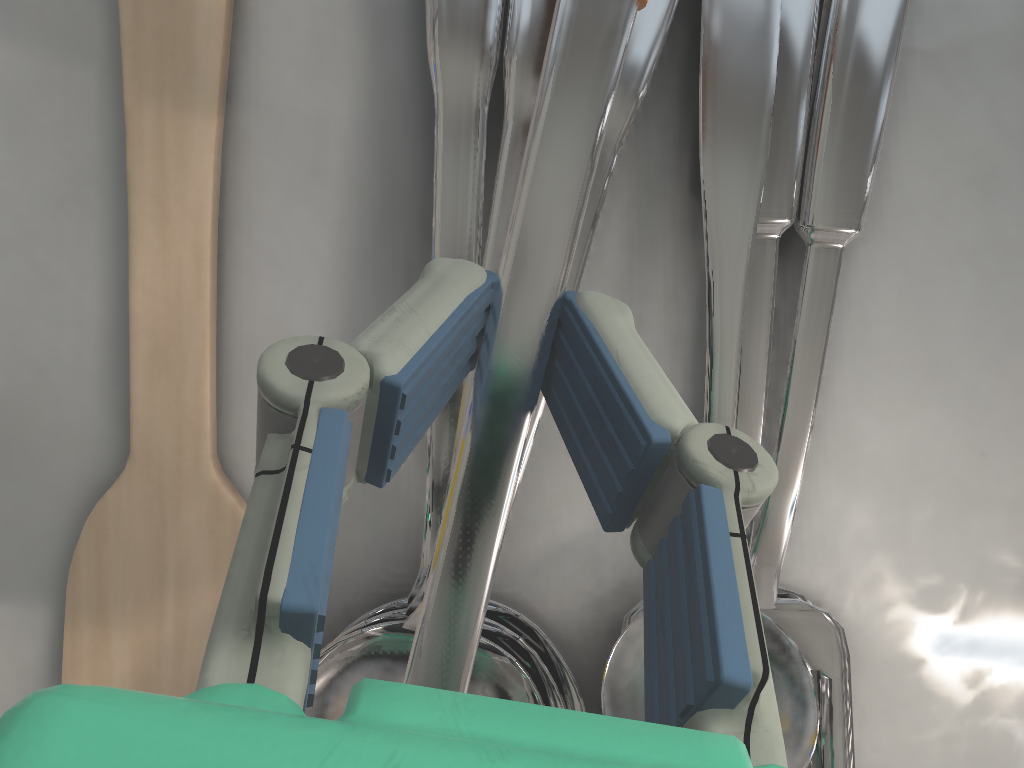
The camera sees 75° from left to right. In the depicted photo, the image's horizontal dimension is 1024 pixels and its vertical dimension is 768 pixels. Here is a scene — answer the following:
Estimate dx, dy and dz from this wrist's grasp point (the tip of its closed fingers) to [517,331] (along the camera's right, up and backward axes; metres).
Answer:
(0.000, 0.004, 0.001)

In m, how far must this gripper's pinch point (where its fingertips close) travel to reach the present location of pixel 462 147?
0.08

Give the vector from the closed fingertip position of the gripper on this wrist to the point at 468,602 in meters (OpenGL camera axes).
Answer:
(-0.010, -0.051, -0.009)

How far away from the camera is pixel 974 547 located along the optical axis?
0.809 ft

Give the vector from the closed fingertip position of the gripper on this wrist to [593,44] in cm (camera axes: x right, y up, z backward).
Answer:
(1.4, 5.4, 0.9)

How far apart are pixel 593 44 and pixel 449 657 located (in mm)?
122

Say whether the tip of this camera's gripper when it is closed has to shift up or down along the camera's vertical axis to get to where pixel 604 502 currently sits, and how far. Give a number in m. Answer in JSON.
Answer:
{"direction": "down", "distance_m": 0.026}

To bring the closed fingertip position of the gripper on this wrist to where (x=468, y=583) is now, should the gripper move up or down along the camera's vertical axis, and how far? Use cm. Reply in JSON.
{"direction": "down", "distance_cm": 4.7}

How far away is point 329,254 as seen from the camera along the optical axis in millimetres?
206

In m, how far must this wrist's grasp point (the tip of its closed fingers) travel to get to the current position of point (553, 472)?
0.11

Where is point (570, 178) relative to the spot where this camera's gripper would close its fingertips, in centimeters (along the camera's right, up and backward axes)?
(1.0, 3.2, 0.5)

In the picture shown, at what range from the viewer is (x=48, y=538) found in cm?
22.0

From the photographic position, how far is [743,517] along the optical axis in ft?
0.32

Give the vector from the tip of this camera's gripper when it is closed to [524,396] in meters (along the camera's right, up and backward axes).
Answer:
(0.002, -0.008, -0.002)

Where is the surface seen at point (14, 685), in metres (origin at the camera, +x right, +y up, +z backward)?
(-0.173, -0.105, -0.231)

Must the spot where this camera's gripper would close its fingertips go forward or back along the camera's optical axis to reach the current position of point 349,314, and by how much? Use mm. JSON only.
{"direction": "forward", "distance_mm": 84}

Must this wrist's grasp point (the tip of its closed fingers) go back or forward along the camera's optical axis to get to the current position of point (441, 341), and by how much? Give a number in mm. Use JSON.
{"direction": "back", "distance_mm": 22}

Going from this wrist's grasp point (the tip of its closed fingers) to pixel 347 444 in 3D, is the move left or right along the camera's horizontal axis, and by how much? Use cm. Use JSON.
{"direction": "left", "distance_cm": 2.2}
